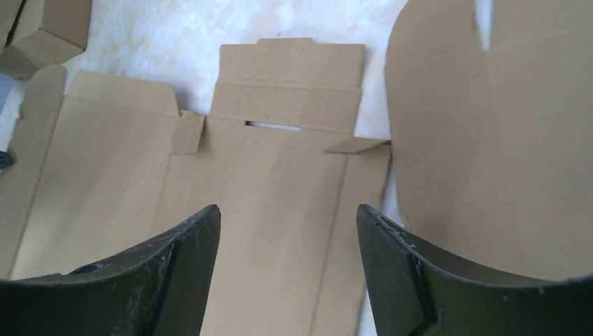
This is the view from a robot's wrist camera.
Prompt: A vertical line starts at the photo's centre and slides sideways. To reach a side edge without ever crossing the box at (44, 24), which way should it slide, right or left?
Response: right

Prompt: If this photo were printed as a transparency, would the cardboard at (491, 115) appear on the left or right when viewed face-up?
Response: right

